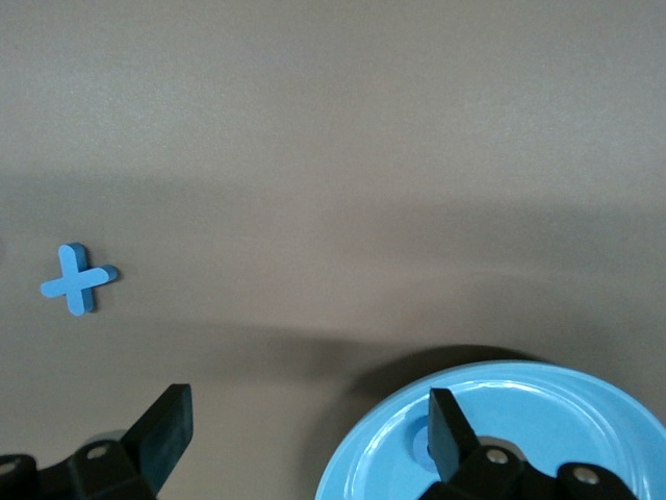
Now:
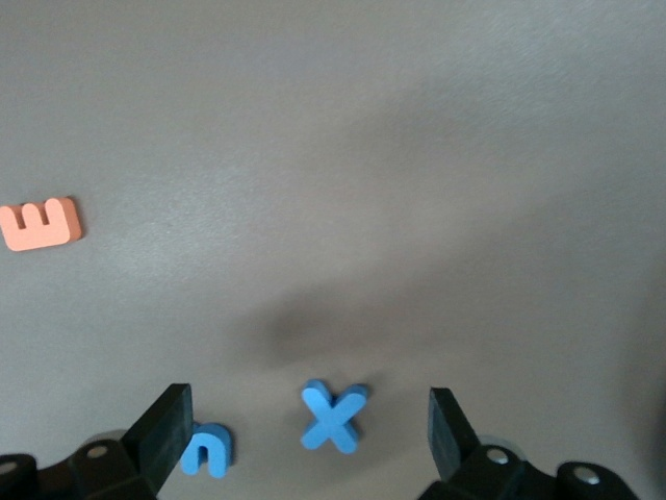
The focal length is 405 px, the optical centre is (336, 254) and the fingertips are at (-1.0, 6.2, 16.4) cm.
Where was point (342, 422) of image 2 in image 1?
[82, 287]
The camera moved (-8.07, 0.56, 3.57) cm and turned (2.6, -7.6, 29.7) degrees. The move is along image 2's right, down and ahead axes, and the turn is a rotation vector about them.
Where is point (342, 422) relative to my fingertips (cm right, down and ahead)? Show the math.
Match in image 1: (82, 287)
Lens distortion: small
Without the rotation = (82, 287) rotated by (-2.6, 7.6, -29.7) degrees = (197, 404)
Parallax in x = 197 - 342 = -145 px
Pixels from centre = 197 - 336 = -139 px
Depth = (focal length · move right - pixels from centre · move ahead) / parallax = (405 · (-8.07) - (-139) · 3.57) / (-145) = (-3268.35 - (-496.23)) / (-145) = -2772.12 / (-145) = 19.1 cm
Right of the camera = (x - centre x) · depth / focal length = (342 - 336) · 19.1 / 405 = 0.3 cm
Down from the camera = (y - centre y) · depth / focal length = (422 - 254) · 19.1 / 405 = 7.9 cm
From the fingertips = (right, down, depth) - fingertips = (0.3, 7.9, 19.1) - (-1.0, 6.2, 16.4) = (1.3, 1.7, 2.7) cm
Would closing now pinch that exact spot? no
